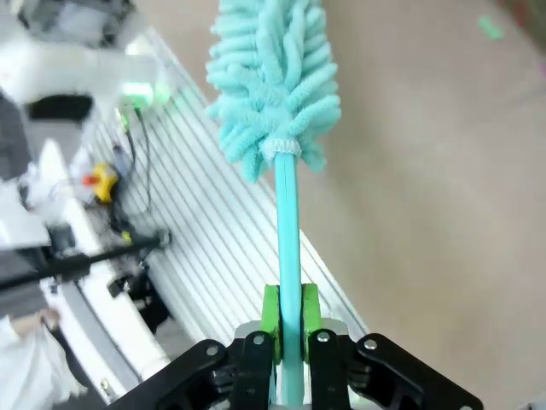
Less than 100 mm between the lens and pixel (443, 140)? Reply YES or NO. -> NO
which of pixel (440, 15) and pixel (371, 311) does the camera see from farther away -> Probably pixel (371, 311).
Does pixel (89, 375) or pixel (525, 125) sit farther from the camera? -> Pixel (89, 375) is further away.
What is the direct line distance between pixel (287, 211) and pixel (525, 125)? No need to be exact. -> I'd say 339 mm.
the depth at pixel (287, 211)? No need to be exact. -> About 133 mm from the camera.
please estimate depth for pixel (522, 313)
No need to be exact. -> Estimated at 293 mm.
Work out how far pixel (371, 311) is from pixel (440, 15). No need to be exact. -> About 401 mm, straight-line.
